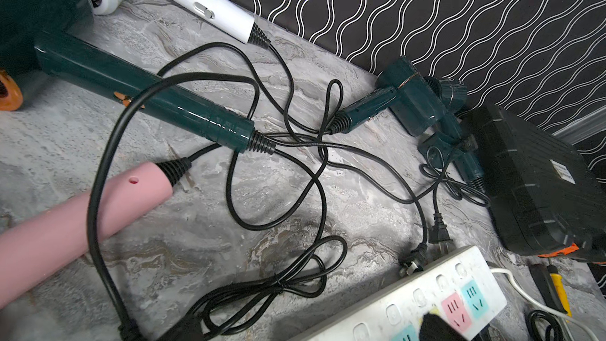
Moving the plug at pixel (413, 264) away from the photo's centre by pushing: which side is the pusher on, left or right? Left
To tow the plug further from the centre of the photo, which side of it should the rope be tied to, right or left? Right
